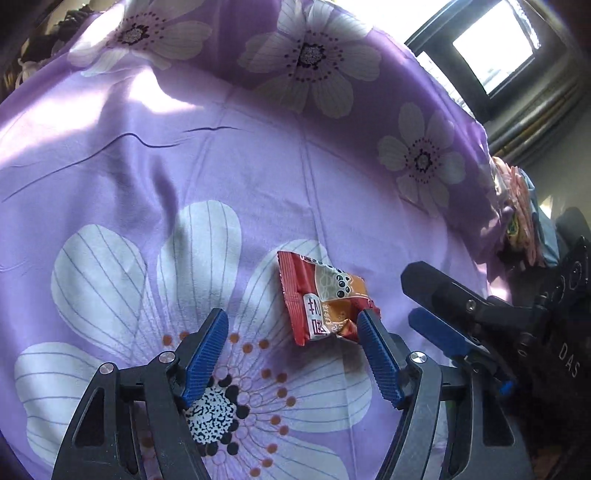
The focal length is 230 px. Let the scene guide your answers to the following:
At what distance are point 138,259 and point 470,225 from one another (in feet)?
2.004

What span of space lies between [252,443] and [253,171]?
0.195 meters

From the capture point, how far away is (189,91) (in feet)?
0.625

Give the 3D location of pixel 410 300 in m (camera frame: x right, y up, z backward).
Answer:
(0.121, -0.050, -0.212)

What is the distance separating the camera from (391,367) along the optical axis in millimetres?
69

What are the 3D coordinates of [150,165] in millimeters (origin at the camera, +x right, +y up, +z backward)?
(-101, 61, -129)

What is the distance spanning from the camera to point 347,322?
14.0 cm

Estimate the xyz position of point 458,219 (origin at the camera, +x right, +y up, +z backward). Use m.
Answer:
(0.382, 0.077, -0.421)

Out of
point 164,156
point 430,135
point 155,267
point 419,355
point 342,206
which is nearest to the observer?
point 419,355

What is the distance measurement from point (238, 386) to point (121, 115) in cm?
20.8

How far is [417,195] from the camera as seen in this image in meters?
0.375

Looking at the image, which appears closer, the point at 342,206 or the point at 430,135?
the point at 342,206

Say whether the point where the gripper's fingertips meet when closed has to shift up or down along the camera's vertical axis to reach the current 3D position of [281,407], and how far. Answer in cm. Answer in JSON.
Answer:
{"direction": "down", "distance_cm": 5.4}

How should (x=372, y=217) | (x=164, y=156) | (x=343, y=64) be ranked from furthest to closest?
(x=343, y=64) → (x=372, y=217) → (x=164, y=156)

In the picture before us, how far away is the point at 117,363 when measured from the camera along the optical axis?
7.4 centimetres

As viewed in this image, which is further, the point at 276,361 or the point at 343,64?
the point at 343,64

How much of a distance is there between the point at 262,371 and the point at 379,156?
1.262 feet

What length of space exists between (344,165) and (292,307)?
21.5 cm

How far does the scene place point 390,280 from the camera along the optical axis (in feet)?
0.686

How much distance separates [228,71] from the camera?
252 mm

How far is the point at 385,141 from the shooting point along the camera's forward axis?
0.357 metres

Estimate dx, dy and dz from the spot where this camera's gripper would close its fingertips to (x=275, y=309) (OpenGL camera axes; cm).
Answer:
(-1.1, 0.0, -0.7)

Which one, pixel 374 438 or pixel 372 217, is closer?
pixel 374 438

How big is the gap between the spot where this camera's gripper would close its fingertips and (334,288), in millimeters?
33

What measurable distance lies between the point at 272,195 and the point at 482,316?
164mm

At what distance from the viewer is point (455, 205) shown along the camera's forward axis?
42.4 cm

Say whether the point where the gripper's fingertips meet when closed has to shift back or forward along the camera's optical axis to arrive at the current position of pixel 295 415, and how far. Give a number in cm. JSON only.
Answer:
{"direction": "back", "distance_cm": 2.0}
